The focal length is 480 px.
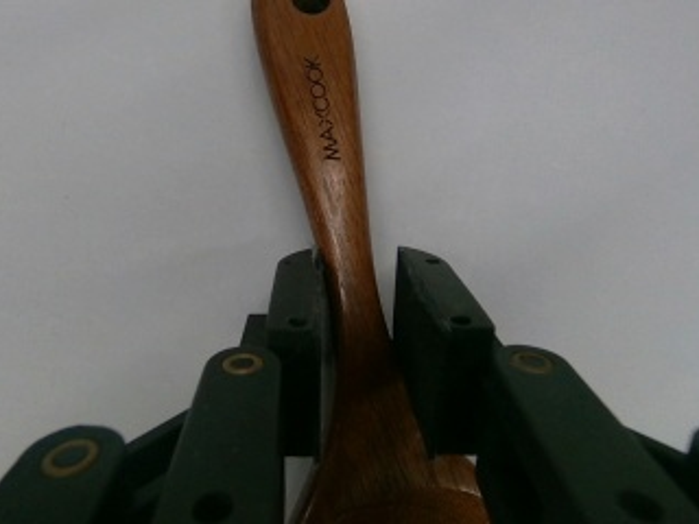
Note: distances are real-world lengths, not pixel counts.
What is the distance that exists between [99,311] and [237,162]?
4.8cm

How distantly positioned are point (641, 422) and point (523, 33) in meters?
0.10

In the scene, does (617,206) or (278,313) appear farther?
(617,206)

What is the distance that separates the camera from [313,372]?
7.3 centimetres

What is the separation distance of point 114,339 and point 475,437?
8.0cm

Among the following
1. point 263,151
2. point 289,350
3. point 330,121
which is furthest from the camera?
point 263,151

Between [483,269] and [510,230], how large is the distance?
0.040 feet

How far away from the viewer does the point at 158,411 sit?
10.5cm

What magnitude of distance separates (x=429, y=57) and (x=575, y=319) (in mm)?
76

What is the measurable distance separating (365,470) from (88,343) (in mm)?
68

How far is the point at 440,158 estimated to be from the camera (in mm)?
121

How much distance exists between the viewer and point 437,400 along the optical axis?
0.08 meters

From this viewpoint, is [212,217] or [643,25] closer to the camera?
[212,217]

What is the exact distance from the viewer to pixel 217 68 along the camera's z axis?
116 mm

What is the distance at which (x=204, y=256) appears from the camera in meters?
0.11

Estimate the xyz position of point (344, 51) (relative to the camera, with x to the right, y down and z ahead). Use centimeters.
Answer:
(-0.1, -4.1, 9.3)

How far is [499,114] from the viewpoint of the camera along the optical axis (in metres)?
0.12

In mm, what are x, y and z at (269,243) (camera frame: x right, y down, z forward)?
(-19, -4, 113)

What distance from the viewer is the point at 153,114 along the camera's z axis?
113 millimetres

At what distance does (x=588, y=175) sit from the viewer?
12.7 centimetres

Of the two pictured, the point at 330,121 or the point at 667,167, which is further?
the point at 667,167

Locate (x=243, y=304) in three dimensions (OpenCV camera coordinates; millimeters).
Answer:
(-25, 10, 111)

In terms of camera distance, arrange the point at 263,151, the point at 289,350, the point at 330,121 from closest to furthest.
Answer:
the point at 289,350 → the point at 330,121 → the point at 263,151
